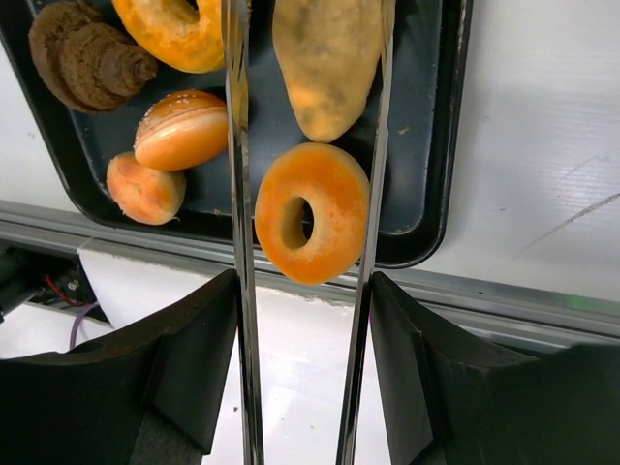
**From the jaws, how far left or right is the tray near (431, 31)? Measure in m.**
right: 0.068

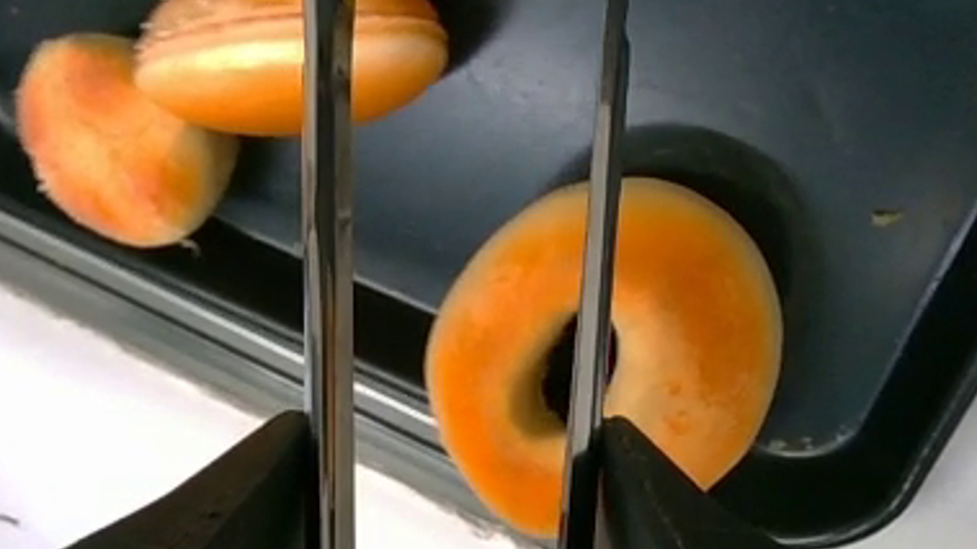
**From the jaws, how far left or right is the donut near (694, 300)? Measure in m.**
right: 0.052

